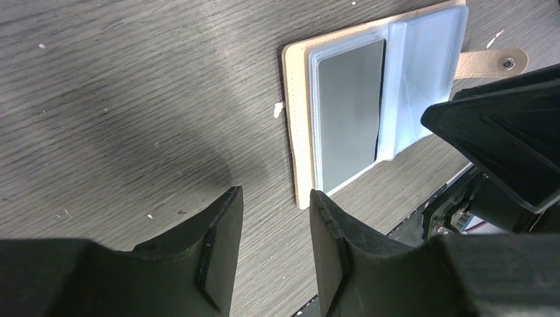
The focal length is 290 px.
Q1. Work out how much farther pixel x=300, y=159 lies from the camera than pixel x=30, y=177 does. Report lengths in cm. Round it. Tell me briefly.
A1. 7 cm.

Q2. Work out how much farther pixel x=306, y=90 lies from the camera than pixel x=40, y=62 does. Report lengths in cm. Round it. Tell me briefly.
A2. 6 cm.

Q3. Work out how much farther pixel x=344, y=63 lies from the camera than pixel x=48, y=17 does. Report lengths in cm. Round it. Tell me briefly.
A3. 7 cm.

Q4. Along the viewing direction, how far away is pixel x=48, y=143 in cm? Round it. Tell me briefly.
A4. Roughly 10 cm from the viewpoint.

